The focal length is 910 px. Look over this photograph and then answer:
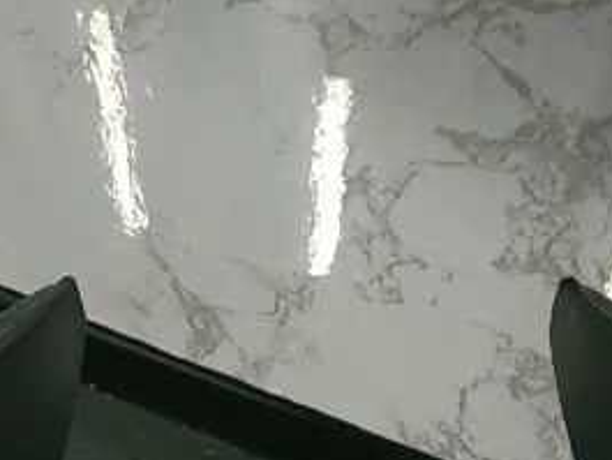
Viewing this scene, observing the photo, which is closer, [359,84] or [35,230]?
[359,84]

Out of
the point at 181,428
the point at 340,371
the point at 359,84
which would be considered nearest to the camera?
the point at 359,84

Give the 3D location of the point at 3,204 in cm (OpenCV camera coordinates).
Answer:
(-8.4, -0.7, 25.3)

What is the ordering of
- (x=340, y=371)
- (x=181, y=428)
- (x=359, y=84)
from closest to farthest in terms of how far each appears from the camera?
(x=359, y=84) → (x=340, y=371) → (x=181, y=428)

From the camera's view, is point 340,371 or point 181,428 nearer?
point 340,371

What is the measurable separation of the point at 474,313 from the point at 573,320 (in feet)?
0.213

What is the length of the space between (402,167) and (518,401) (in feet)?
0.236

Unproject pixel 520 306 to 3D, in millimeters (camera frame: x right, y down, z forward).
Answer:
(46, 16, 195)

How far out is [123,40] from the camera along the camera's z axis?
0.190 metres

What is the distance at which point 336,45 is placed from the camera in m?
0.168

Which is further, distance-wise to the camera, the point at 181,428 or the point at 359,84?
the point at 181,428

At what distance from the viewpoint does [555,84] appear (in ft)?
0.505

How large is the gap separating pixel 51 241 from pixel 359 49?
0.126 metres

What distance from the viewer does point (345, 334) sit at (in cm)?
22.8

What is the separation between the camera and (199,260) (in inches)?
9.13

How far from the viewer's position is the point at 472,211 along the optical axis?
182 mm

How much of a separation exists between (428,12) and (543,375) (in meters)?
0.095

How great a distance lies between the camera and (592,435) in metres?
0.130

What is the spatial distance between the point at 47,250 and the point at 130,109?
0.242 feet

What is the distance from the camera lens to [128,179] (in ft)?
0.727

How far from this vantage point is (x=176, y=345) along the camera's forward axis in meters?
0.266

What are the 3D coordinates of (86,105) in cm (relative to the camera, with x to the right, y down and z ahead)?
(-5.1, -2.9, 20.9)

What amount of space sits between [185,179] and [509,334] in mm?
82
